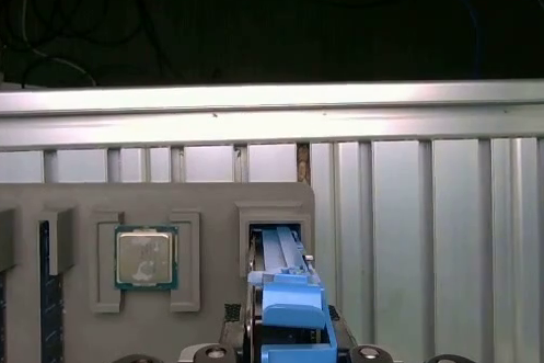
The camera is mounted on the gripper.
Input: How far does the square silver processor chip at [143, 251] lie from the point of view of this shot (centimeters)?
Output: 25.3 centimeters.
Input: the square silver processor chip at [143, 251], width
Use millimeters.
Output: 33 millimeters.
